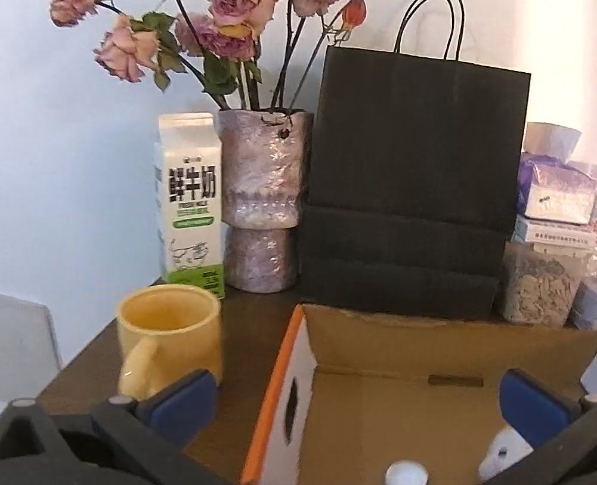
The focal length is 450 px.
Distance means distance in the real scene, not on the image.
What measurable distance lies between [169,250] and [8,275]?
0.592 m

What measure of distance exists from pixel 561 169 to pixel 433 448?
35.6 centimetres

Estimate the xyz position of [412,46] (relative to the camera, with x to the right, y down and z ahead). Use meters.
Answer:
(0.155, -0.282, 0.576)

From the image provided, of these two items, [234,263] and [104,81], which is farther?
[104,81]

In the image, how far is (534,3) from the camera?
517 mm

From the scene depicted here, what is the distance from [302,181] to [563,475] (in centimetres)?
52.3

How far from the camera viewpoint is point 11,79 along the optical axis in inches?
27.88

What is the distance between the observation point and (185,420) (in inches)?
4.46

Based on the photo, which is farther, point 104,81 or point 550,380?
point 104,81

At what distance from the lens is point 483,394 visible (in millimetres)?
395

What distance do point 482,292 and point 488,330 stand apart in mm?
152

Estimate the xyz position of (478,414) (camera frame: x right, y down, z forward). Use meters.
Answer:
(0.164, 0.161, 0.367)

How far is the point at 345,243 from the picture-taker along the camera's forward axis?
0.563m

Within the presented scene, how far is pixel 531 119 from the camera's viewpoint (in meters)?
0.571

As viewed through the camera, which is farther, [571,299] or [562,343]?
[571,299]

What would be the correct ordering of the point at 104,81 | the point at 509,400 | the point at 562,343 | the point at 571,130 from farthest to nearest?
the point at 104,81 → the point at 571,130 → the point at 562,343 → the point at 509,400

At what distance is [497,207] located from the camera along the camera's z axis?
50.4 centimetres

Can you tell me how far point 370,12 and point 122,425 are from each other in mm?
625

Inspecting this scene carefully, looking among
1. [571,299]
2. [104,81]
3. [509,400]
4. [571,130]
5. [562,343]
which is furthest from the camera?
[104,81]

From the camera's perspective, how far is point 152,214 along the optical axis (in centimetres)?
72.6

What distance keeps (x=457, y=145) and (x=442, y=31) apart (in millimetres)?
198

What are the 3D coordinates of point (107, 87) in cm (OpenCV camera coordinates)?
(-33.1, -26.3, 67.8)

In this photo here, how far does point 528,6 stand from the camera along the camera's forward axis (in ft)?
1.711
